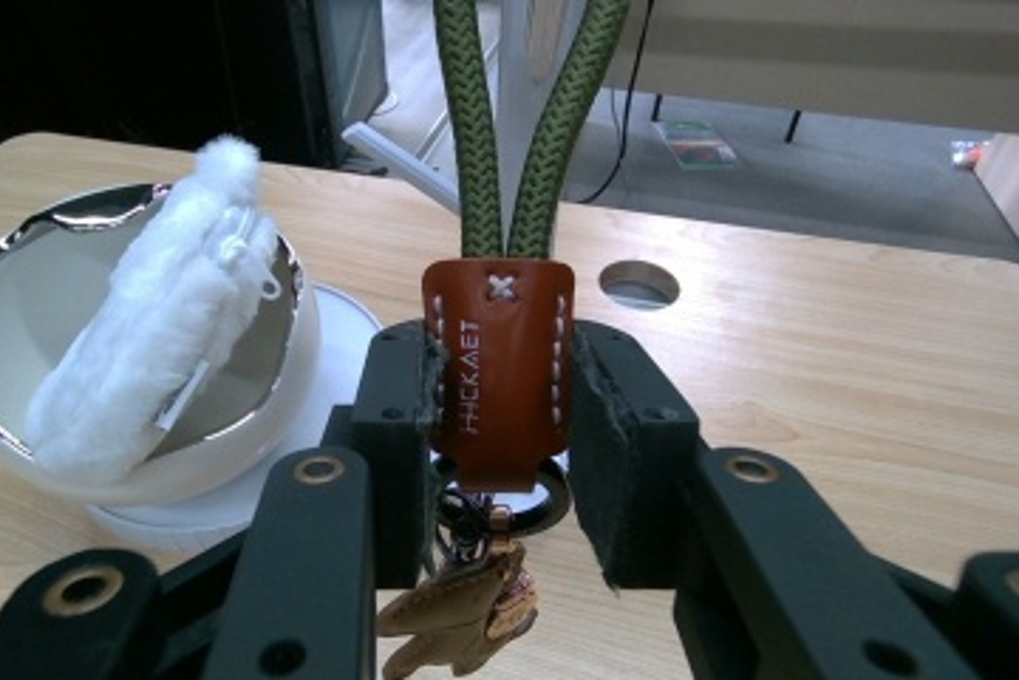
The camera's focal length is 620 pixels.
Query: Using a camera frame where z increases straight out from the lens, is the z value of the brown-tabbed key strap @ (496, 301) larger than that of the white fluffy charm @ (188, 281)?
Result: No.
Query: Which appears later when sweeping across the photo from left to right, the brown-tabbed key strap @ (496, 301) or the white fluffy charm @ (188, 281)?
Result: The brown-tabbed key strap.
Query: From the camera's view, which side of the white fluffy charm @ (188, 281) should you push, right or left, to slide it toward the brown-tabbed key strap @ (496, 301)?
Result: Left.
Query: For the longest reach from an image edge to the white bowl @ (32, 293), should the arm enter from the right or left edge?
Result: Right.
